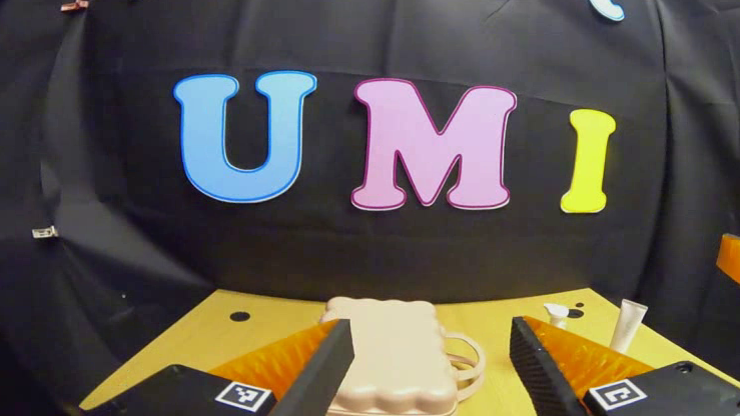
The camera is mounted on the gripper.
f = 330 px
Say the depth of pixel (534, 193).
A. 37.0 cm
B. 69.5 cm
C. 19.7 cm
B
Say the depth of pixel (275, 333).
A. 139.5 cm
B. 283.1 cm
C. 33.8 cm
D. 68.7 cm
D
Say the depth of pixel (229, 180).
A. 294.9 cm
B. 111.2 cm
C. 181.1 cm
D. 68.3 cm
D
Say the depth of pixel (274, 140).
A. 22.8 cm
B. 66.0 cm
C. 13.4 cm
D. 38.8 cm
B
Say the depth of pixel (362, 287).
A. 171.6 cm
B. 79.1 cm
B
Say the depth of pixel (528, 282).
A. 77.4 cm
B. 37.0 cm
A
